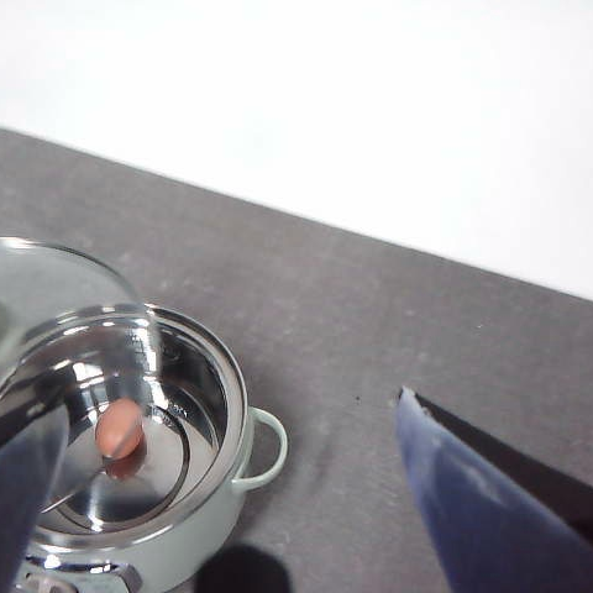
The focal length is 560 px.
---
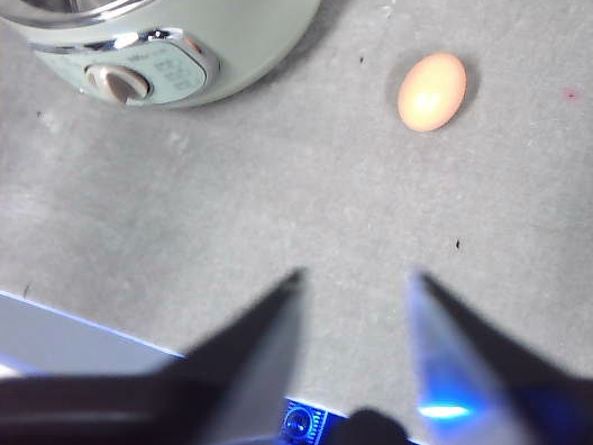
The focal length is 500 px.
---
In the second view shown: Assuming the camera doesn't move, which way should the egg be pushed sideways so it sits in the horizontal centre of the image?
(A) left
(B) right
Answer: (A) left
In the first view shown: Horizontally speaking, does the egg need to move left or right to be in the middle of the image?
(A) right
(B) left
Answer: (A) right
